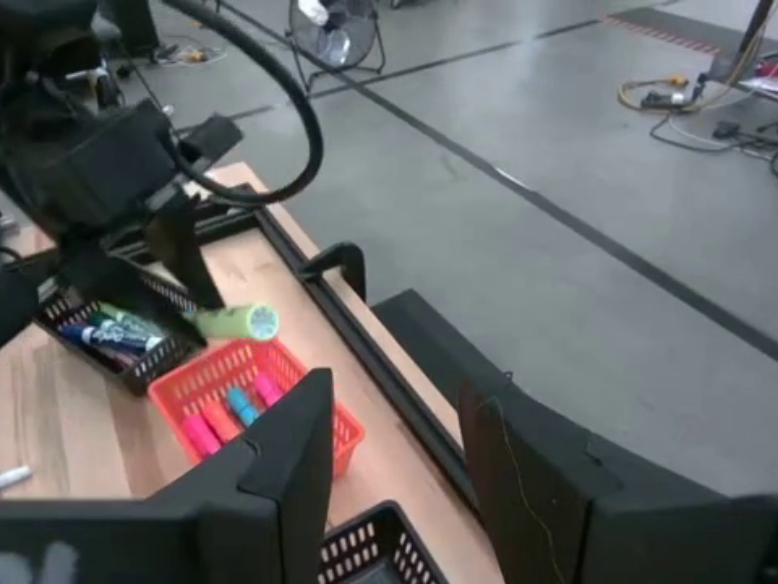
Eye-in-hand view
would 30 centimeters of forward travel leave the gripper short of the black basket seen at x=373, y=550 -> No
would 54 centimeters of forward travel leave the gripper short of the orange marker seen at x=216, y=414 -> No
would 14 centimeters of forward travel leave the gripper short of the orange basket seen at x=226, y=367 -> Yes
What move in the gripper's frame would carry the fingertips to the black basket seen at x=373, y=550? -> Right 0.8 centimeters / down 23.9 centimeters / forward 18.2 centimeters
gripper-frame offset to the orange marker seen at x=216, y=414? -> Left 12.3 centimeters / down 20.2 centimeters / forward 29.3 centimeters
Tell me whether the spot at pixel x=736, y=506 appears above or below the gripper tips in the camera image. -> Below
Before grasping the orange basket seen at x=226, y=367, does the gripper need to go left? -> Yes
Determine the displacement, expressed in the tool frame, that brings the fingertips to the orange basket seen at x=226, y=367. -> Left 11.8 centimeters / down 17.1 centimeters / forward 32.1 centimeters
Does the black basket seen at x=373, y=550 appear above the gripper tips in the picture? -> No
